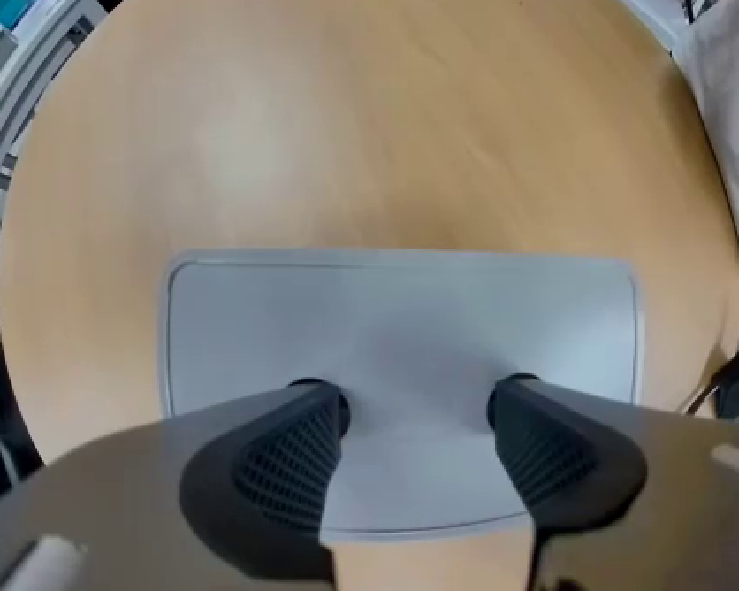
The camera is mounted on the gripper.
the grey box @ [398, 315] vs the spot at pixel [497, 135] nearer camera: the grey box @ [398, 315]
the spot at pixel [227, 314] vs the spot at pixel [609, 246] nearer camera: the spot at pixel [227, 314]
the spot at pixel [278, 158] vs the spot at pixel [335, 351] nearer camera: the spot at pixel [335, 351]
